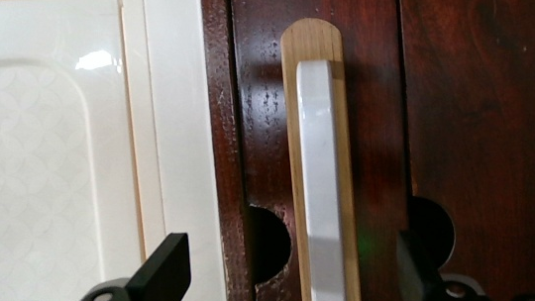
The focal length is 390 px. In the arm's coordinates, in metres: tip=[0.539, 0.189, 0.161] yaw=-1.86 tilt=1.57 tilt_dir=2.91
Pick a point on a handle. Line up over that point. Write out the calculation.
Handle: pixel (322, 183)
Going straight down, the gripper lands at: (314, 220)
Gap right in the image ≈ -0.017 m (measured parallel to the ground, though from here the point appears right of the landing spot)
Gap up in the image ≈ 0.001 m
Image right, in the arm's axes = (cos(yaw), sin(yaw)) = (cos(-1.86), sin(-1.86)) = (-0.285, -0.958)
Image up, in the arm's axes = (-sin(yaw), cos(yaw)) = (0.958, -0.285)
Move = gap right * image right + gap up * image up = -0.017 * (-0.285, -0.958) + 0.001 * (0.958, -0.285) = (0.006, 0.016) m
Goal = tip + move = (0.539, 0.189) + (0.006, 0.016) = (0.545, 0.205) m
Length of the move = sqrt(0.006^2 + 0.016^2) = 0.017 m
Lined up to begin with (within 0.02 m)? 0.017 < 0.02, so yes
